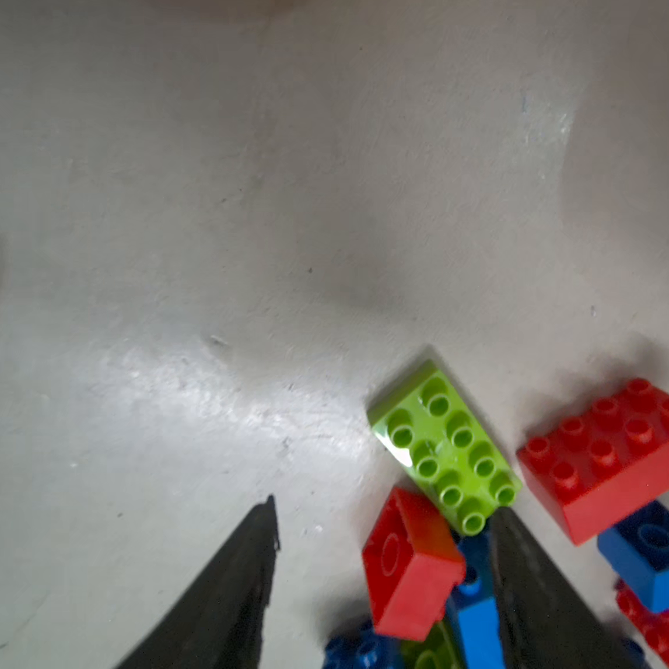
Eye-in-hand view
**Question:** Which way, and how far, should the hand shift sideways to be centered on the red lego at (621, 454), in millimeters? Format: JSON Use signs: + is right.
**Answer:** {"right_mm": 88}

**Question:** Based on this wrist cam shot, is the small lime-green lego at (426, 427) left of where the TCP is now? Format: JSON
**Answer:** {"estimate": false}

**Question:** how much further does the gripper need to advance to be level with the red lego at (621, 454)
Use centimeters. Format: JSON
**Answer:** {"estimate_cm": 4.6}

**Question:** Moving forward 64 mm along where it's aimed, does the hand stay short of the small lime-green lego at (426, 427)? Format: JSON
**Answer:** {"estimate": false}

